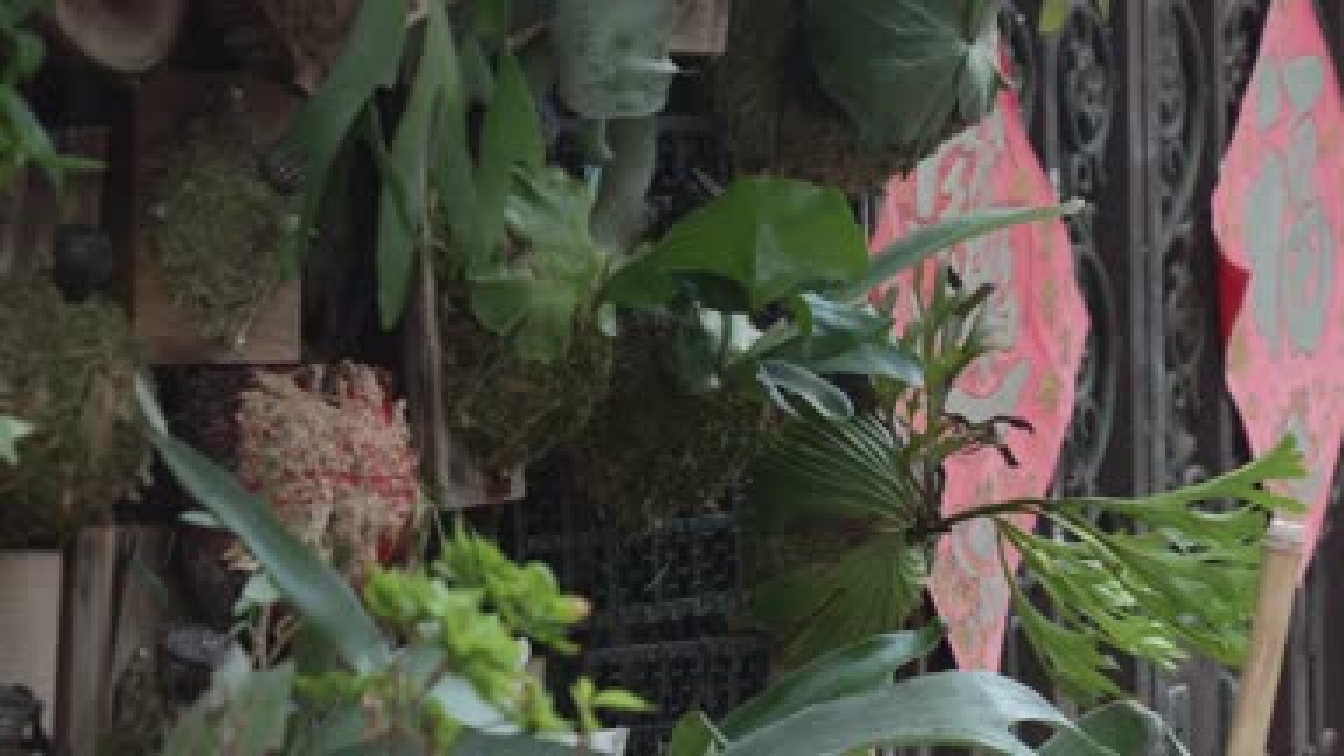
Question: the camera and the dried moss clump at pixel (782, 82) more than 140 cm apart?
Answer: yes

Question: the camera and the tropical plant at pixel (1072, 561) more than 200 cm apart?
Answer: yes

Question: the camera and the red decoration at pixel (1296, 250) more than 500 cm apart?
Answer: no

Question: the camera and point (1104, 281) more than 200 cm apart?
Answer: yes

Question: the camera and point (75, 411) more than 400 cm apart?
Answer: no

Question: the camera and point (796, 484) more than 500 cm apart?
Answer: no

